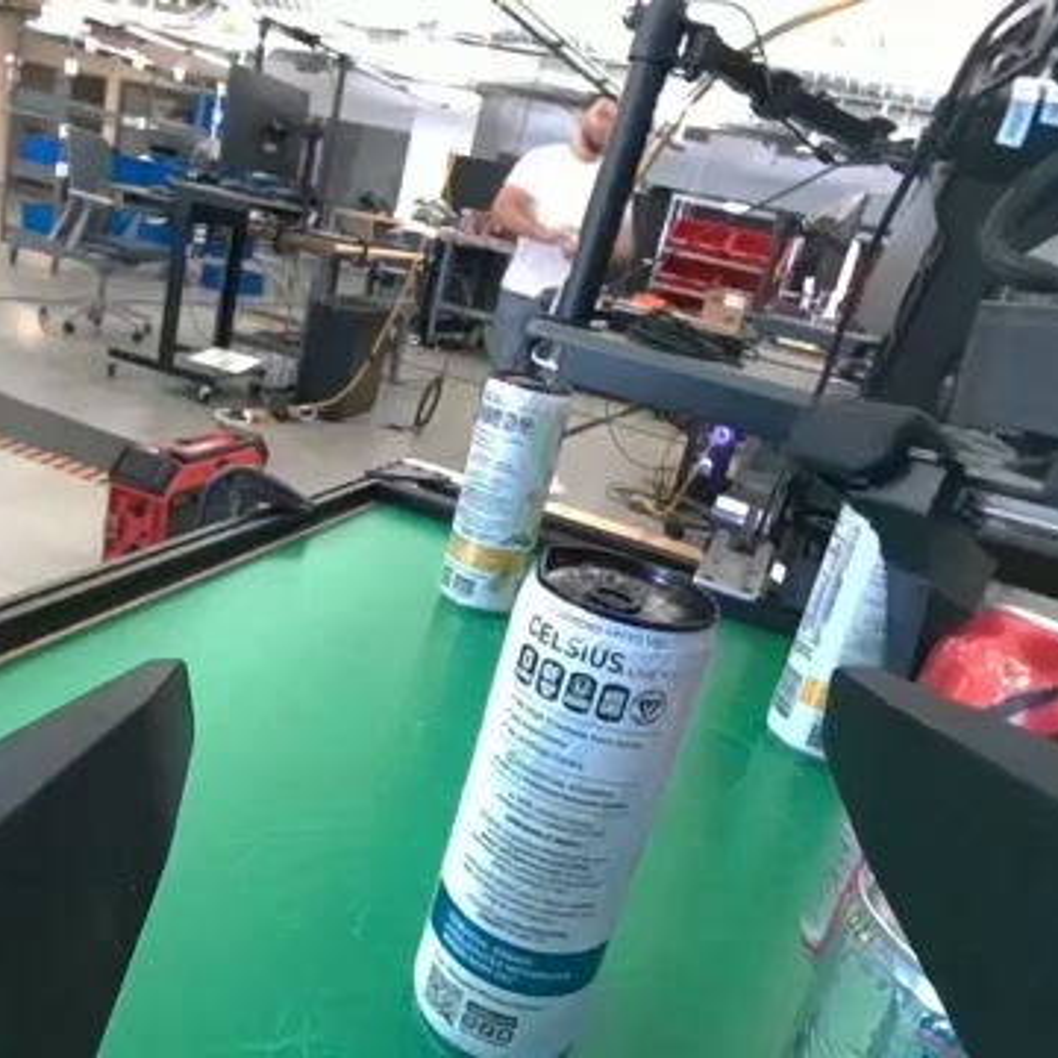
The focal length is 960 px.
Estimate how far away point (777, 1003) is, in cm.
33.5
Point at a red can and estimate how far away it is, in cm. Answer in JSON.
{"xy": [1015, 665], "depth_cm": 24.8}
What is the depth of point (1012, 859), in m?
0.08
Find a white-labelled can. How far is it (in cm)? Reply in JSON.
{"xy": [844, 615], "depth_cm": 51.2}
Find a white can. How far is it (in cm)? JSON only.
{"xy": [603, 662], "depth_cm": 24.4}
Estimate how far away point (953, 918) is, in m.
0.09
